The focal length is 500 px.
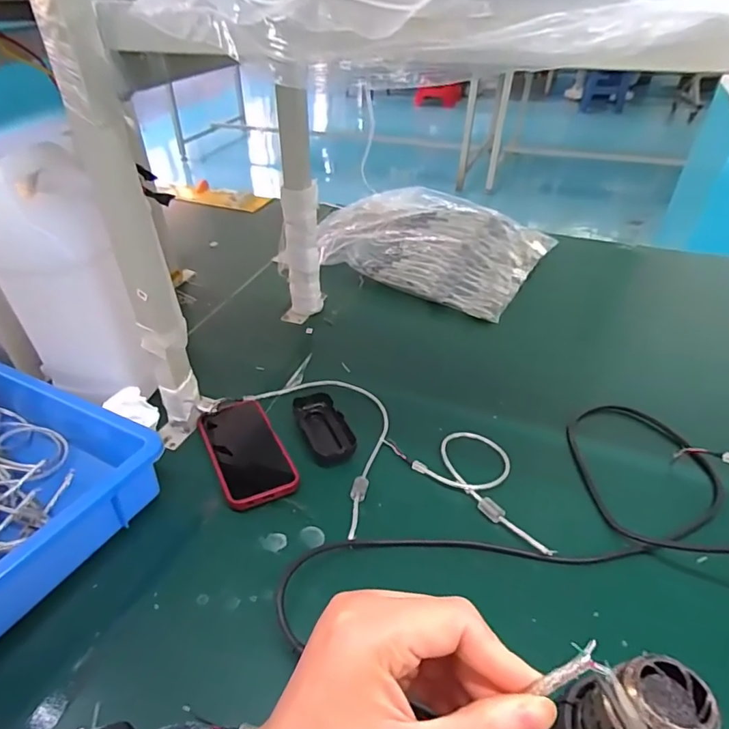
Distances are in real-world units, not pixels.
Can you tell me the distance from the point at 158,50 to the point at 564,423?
22.47 inches

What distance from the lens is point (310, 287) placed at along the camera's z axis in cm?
80.0

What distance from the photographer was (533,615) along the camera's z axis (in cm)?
43.0

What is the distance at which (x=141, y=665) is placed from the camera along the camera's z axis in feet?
1.236

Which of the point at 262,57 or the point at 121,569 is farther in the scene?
the point at 121,569

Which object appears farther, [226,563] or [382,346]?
[382,346]

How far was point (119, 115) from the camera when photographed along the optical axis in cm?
43.4

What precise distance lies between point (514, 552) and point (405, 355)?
0.345 m

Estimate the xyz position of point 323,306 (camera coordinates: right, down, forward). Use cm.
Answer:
(-7.3, -8.8, 83.9)

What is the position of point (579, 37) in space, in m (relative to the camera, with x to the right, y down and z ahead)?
(0.107, -0.162, 0.286)

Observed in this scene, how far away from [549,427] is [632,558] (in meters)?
0.182

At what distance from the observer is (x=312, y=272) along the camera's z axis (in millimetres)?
798

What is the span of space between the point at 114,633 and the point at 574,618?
40.7cm

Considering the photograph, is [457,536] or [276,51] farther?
[457,536]

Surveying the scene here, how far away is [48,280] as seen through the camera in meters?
0.555

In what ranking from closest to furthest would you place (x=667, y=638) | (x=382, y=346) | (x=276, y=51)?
1. (x=276, y=51)
2. (x=667, y=638)
3. (x=382, y=346)

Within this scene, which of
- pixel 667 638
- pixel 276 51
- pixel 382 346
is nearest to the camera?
pixel 276 51

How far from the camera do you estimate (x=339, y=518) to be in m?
0.500

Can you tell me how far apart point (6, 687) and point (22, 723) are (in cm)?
3.6

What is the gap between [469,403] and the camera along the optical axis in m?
0.661

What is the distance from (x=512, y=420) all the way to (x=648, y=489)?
0.162m

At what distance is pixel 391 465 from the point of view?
56.0cm

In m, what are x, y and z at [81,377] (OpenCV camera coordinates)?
(-0.389, 0.022, 0.650)
